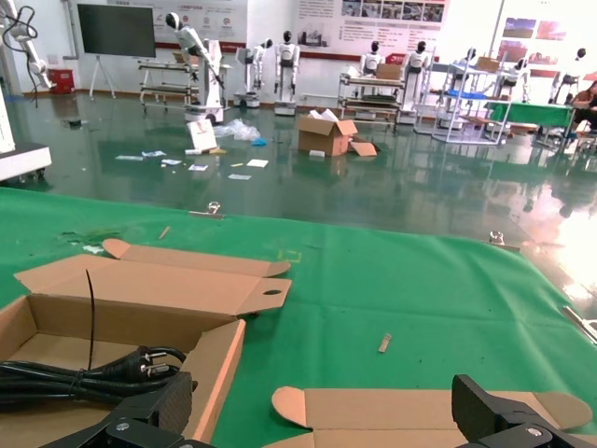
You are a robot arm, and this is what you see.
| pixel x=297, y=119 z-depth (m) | 5.55 |
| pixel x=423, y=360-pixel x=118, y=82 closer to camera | pixel x=423, y=360 |
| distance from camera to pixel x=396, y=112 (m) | 5.25 |
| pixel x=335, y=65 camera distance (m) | 5.48 |
